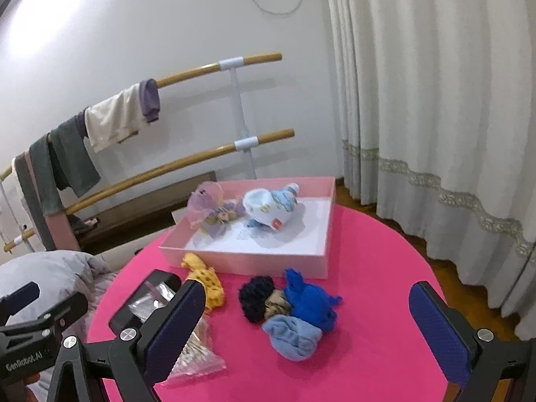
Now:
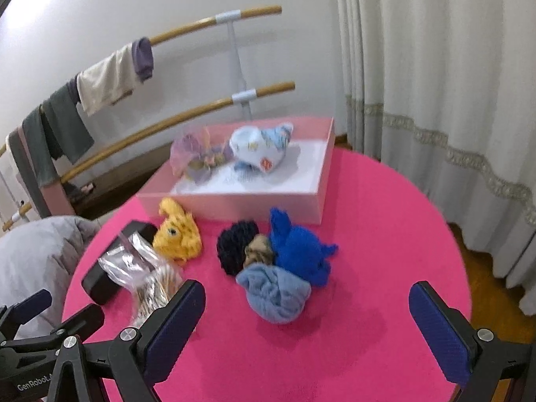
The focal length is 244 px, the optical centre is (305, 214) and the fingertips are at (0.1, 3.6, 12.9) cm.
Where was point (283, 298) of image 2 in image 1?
[301, 341]
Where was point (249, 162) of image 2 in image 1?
[262, 222]
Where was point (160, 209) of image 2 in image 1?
[183, 262]
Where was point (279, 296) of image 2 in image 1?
[297, 340]
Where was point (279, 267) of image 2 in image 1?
[296, 317]
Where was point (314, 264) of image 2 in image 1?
[324, 314]
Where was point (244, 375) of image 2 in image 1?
out of view
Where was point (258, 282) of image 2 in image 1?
[281, 329]
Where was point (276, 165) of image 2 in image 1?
[285, 224]
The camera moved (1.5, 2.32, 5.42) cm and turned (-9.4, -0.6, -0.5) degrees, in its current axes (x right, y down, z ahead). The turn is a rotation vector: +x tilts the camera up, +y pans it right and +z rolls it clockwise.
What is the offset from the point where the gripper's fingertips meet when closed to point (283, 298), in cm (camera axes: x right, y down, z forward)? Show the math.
Match in image 1: (301, 341)
Lens distortion: large, but it mostly cancels out here
Corrected for the turn = (301, 341) rotated by (9.4, 0.6, 0.5) degrees = (303, 294)
Shift in x = 303 - 283 = 20 px
Pixels from centre = 303 - 305 = -2 px
Depth = (focal length * move right - pixels from centre * move ahead) / shift = (244 * 1.5 - (-2) * 5.42) / 20 = (366 - (-10.84)) / 20 = 376.84 / 20 = 18.8 cm
Right of the camera: about -1.8 cm
Down from the camera: about 6.8 cm
Offset = (right, down, depth) - fingertips = (-1.8, 6.8, 18.8) - (0.1, 3.6, 12.9) = (-1.9, 3.2, 5.9) cm
Between the fingers? no
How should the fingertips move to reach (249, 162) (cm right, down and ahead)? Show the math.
Match in image 1: (262, 222)
Lens distortion: too large to triangulate
Estimated depth: about 34.5 cm
Right of the camera: about -8.2 cm
Down from the camera: about -7.6 cm
Offset = (right, down, depth) - fingertips = (-8.2, -7.6, 34.5) - (0.1, 3.6, 12.9) = (-8.3, -11.2, 21.6) cm
Between the fingers? no
